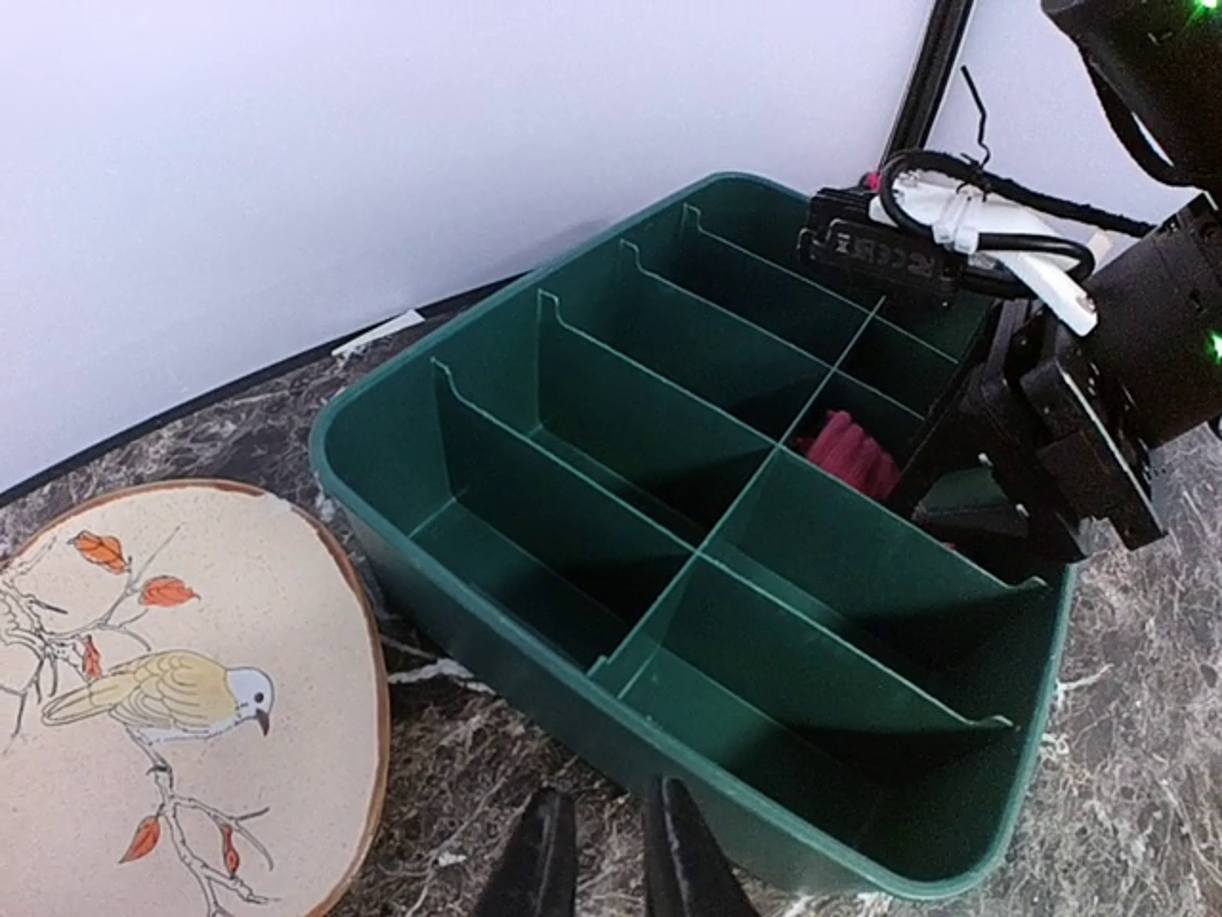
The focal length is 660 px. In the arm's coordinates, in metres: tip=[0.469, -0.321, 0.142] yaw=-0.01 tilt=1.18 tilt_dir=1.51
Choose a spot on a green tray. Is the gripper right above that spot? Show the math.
Green tray: at (575, 491)
Spot straight below the gripper: (563, 888)
Gap right in the picture ≈ 0.000 m
Gap up in the picture ≈ 0.118 m
Picture right, in the arm's axes = (cos(yaw), sin(yaw)) = (cos(-0.01), sin(-0.01)) = (1.000, -0.010)
Picture up, in the arm's axes = (-sin(yaw), cos(yaw)) = (0.010, 1.000)
Move = gap right · picture right + gap up · picture up = 0.000 · (1.000, -0.010) + 0.118 · (0.010, 1.000) = (0.001, 0.118) m
New position = tip + move = (0.469, -0.321) + (0.001, 0.118) = (0.470, -0.203) m
Distance to move = √(0.001² + 0.118²) = 0.118 m
Lined up (within 0.02 m)? 0.118 ≥ 0.02, so no
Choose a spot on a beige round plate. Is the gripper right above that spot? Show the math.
Beige round plate: at (197, 711)
Spot straight below the gripper: (563, 888)
Gap right in the picture ≈ -0.133 m
Gap up in the picture ≈ 0.046 m
Picture right, in the arm's axes = (cos(yaw), sin(yaw)) = (cos(-0.01), sin(-0.01)) = (1.000, -0.010)
Picture up, in the arm's axes = (-sin(yaw), cos(yaw)) = (0.010, 1.000)
Move = gap right · picture right + gap up · picture up = -0.133 · (1.000, -0.010) + 0.046 · (0.010, 1.000) = (-0.133, 0.047) m
New position = tip + move = (0.469, -0.321) + (-0.133, 0.047) = (0.336, -0.274) m
Distance to move = √((-0.133)² + 0.047²) = 0.141 m
Lined up (within 0.02 m)? 0.141 ≥ 0.02, so no
